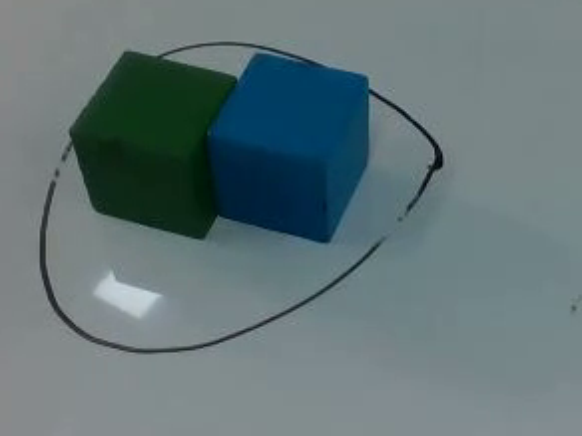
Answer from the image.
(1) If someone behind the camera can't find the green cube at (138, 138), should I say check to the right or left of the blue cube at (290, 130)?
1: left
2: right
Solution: 1
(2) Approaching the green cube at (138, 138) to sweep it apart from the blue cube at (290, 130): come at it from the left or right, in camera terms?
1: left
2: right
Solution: 2
